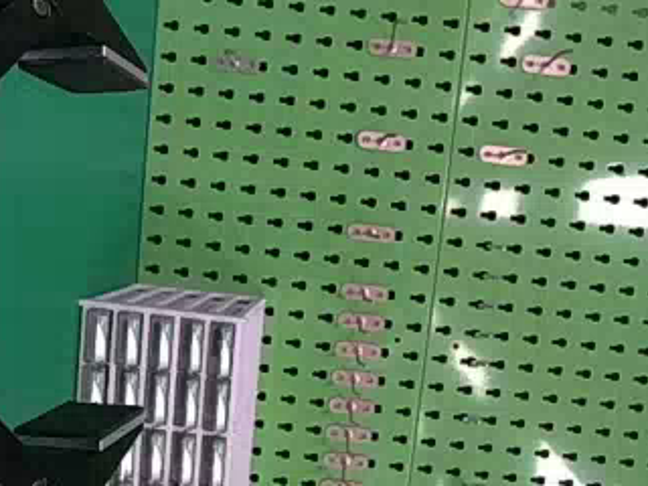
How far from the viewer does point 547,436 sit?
724 millimetres

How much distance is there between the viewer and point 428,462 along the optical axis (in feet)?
2.434

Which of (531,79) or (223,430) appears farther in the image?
(531,79)

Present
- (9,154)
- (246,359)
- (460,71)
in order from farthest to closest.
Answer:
(460,71) → (246,359) → (9,154)

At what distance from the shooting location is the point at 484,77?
2.260ft

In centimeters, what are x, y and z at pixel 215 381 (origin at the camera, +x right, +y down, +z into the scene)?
(-14.5, 18.8, 59.9)

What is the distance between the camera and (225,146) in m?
0.730

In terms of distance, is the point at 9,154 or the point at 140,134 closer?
the point at 9,154

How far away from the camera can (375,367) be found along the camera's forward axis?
73.7 cm

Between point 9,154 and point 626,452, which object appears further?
point 626,452

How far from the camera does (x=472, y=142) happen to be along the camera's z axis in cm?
69.7

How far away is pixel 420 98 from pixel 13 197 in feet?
1.842

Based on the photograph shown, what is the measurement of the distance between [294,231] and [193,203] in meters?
0.174

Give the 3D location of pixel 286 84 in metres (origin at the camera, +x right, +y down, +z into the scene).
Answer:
(-0.059, -0.258, 0.715)

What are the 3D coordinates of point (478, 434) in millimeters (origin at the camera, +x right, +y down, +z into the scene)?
(268, 331, 733)

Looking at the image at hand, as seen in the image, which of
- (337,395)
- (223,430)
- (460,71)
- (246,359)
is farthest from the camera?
(337,395)

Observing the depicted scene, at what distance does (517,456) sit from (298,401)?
391 mm

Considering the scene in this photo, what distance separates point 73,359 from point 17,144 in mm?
294

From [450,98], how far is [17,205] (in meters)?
0.603

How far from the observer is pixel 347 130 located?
0.711 m

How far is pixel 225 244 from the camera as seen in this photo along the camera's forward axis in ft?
2.431

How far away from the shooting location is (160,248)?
2.462 ft

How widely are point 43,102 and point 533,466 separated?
2.941 ft
